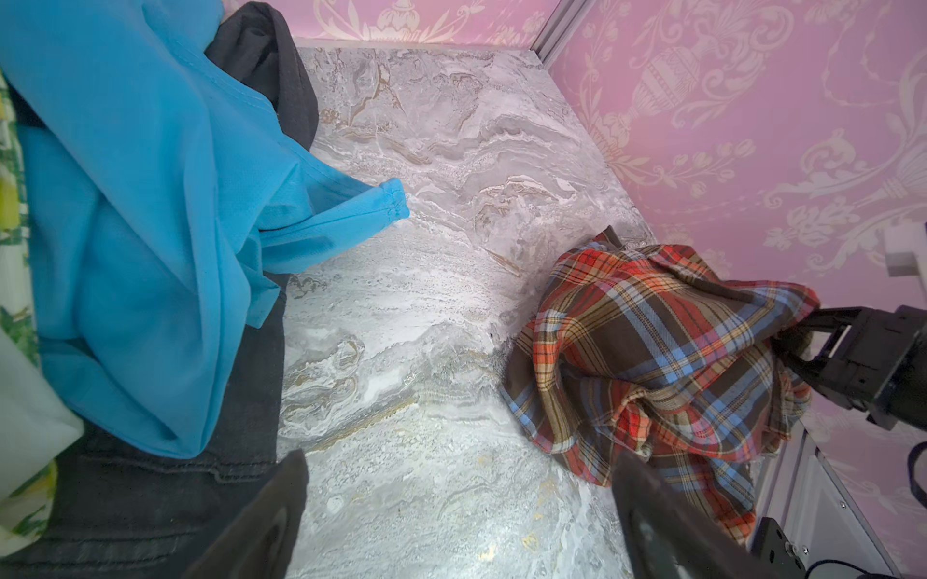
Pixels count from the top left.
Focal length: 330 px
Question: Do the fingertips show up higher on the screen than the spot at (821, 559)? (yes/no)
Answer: yes

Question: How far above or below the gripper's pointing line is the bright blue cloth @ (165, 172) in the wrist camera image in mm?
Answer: 67 mm up

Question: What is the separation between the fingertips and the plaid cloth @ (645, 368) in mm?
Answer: 211 mm

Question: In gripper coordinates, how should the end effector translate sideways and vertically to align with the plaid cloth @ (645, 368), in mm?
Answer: 144 mm right / 79 mm down

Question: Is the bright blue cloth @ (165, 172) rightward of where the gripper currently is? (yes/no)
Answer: no

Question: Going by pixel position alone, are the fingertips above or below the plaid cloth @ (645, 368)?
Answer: below

